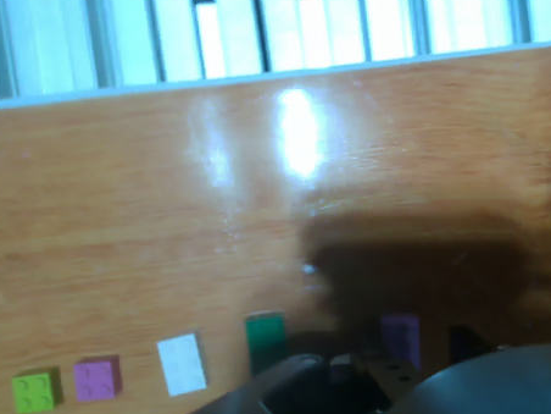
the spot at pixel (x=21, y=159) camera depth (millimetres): 252
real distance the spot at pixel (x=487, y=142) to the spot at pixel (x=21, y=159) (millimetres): 204
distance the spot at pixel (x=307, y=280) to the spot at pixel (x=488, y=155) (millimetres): 97
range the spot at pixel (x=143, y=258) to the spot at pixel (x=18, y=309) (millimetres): 59
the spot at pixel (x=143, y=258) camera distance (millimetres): 250
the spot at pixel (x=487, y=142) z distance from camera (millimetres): 238
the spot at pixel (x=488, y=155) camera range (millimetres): 238
